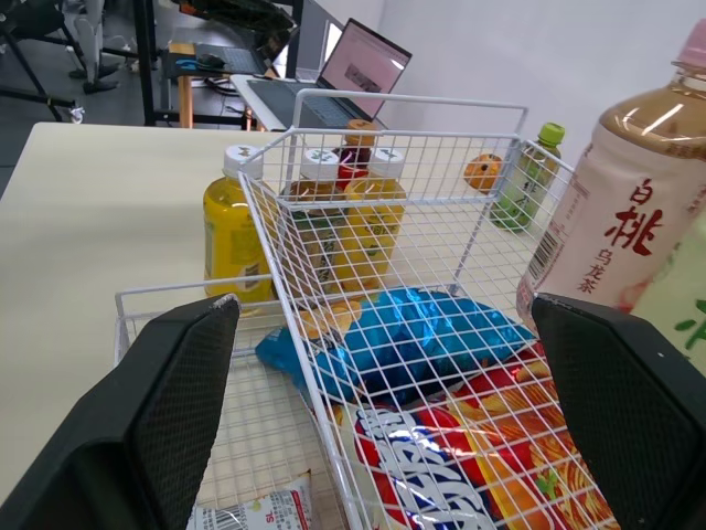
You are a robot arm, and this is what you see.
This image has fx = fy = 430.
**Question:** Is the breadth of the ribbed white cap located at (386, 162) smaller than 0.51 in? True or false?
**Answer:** False

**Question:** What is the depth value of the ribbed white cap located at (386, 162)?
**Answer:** 36.4 cm

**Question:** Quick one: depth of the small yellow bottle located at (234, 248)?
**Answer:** 34.5 cm

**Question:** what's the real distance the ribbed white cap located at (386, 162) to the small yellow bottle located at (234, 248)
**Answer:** 14.4 cm

